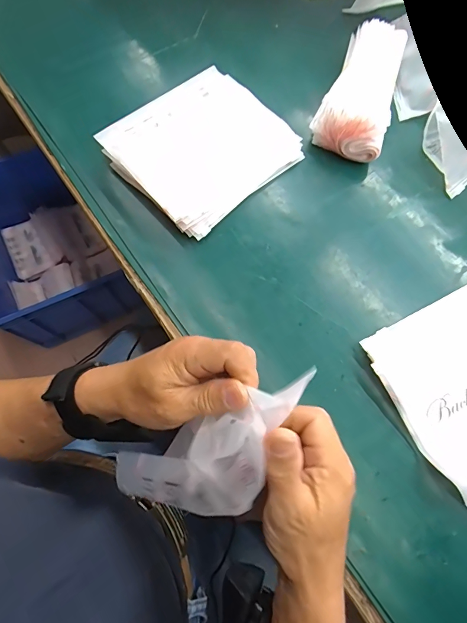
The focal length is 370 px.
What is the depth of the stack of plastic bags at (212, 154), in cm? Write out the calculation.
Opposite edges: (139, 191), (256, 97)
Real size: about 18.5 cm
Apparent size = sqrt((256 - 139)^2 + (191 - 97)^2) = 150 px
Depth = focal length * real size / apparent size = 370 * 18.5 / 150 = 45.6 cm
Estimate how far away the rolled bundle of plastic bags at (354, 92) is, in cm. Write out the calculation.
Opposite edges: (393, 25), (337, 154)
Real size: about 18.3 cm
Apparent size = sqrt((393 - 337)^2 + (154 - 25)^2) = 141 px
Depth = focal length * real size / apparent size = 370 * 18.3 / 141 = 48.0 cm
